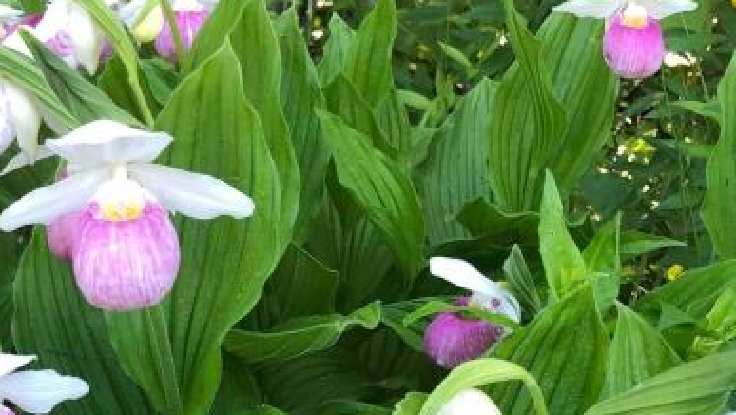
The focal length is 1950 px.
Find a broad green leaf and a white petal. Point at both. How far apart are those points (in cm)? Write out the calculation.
Broad green leaf: at (206, 244), depth ≈ 84.0 cm
White petal: at (193, 193), depth ≈ 75.9 cm
Gap across the image ≈ 1.6 cm
Depth gap = 84.0 - 75.9 = 8.1 cm
Straight-line distance = √(gap across the image² + depth gap²) = √(1.6² + 8.1²) = 8.3 cm
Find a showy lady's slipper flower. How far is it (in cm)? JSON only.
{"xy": [122, 212], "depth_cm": 74.2}
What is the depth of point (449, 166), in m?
1.059
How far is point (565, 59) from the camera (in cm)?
107.0
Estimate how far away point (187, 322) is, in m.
0.848
